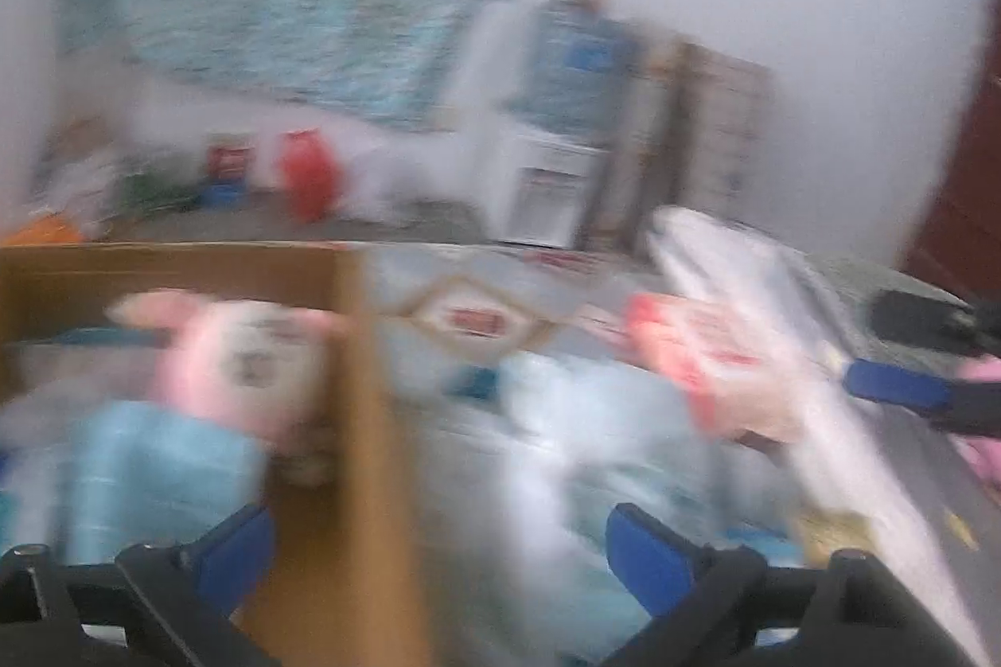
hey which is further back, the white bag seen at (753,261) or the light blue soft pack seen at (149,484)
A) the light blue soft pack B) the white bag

B)

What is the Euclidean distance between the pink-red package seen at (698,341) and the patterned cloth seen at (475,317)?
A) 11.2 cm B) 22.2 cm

B)

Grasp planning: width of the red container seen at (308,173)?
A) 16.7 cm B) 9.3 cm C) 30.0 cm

A)

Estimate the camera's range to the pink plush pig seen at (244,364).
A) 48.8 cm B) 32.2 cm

B)

